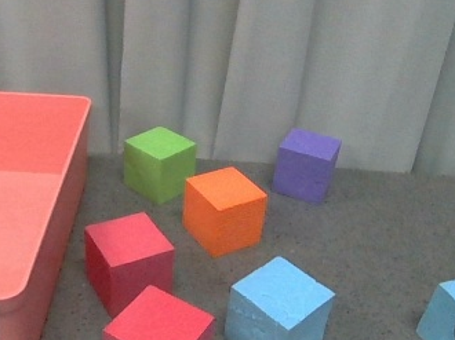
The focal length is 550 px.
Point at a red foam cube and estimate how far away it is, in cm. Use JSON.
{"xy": [131, 256], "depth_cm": 45.6}
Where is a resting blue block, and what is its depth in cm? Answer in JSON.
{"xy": [443, 309], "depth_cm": 44.8}
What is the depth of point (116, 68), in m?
0.680
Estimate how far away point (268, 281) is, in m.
0.441
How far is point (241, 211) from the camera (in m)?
0.541
